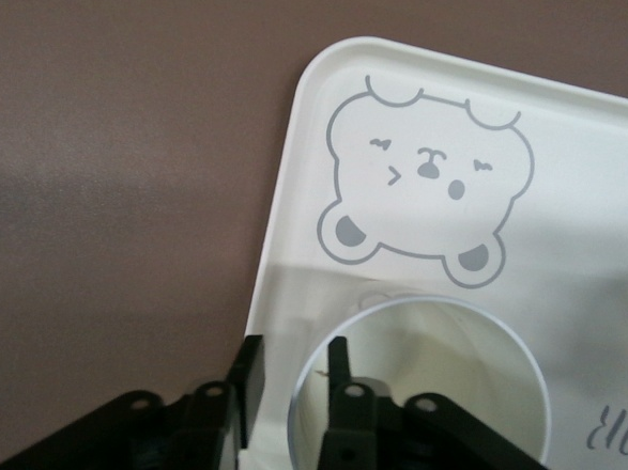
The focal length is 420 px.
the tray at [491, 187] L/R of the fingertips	Right
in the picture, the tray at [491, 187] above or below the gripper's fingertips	Above
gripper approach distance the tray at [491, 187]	5 cm
